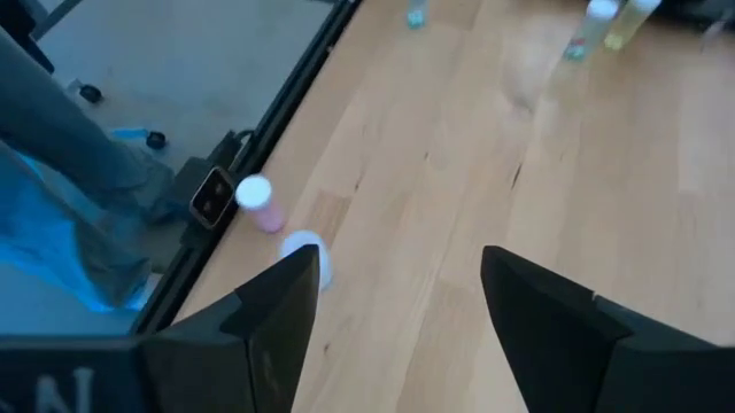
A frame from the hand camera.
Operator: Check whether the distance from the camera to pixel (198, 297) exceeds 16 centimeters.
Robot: Yes
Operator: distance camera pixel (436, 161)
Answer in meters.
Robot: About 0.365 meters
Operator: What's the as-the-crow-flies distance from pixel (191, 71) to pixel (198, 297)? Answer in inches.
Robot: About 58.7 inches
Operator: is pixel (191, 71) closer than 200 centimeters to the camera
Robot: Yes
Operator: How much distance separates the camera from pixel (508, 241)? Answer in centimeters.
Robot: About 32.8 centimeters
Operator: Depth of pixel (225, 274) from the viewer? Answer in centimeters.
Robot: About 32.0 centimeters
